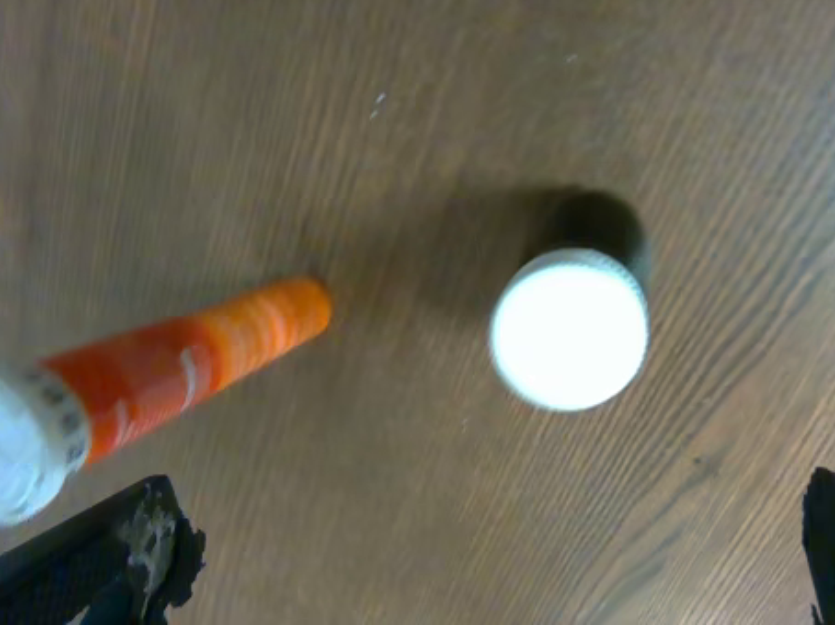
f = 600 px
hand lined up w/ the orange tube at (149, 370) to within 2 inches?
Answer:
No
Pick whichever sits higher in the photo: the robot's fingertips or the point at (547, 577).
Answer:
The robot's fingertips
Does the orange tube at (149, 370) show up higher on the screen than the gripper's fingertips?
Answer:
Yes
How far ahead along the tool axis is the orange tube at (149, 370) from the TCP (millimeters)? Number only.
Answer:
58
